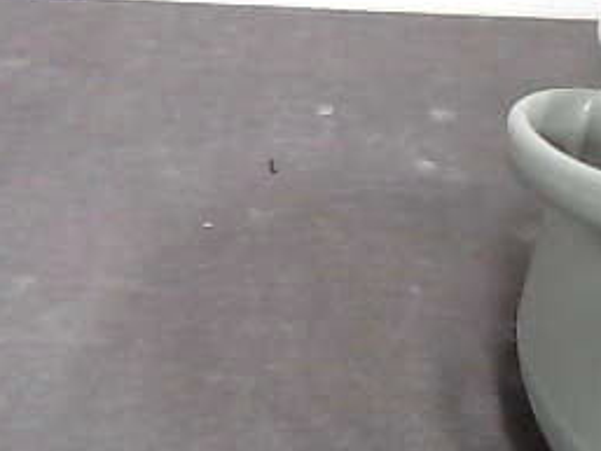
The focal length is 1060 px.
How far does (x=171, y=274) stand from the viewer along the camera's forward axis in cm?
42.2

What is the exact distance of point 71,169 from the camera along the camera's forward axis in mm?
508

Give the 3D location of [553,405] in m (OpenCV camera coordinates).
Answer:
(0.070, 0.050, 0.295)

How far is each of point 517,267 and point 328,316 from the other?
92 mm

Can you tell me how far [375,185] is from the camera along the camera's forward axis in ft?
1.68

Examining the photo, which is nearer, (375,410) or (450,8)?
(375,410)

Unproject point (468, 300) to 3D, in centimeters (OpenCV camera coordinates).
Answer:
(6.6, 2.9, 41.7)

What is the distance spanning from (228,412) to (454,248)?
0.503 ft

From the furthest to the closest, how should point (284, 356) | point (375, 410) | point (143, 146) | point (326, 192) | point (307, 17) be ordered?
point (307, 17), point (143, 146), point (326, 192), point (284, 356), point (375, 410)

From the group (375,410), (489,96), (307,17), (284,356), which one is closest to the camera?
(375,410)

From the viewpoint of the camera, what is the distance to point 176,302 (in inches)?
15.81

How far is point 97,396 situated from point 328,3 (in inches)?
19.46

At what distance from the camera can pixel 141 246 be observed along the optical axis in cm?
44.1

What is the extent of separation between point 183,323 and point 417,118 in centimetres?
24.7

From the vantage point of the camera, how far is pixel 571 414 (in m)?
0.28

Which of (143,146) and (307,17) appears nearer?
(143,146)

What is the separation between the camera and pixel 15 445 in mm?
319

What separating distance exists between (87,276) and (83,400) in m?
0.08

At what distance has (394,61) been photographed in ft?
2.22

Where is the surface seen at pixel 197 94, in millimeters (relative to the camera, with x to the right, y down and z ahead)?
(-58, -73, 609)

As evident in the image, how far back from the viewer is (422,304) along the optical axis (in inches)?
16.25

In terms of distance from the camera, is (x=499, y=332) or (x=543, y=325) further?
(x=499, y=332)

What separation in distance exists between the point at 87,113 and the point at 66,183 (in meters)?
0.09
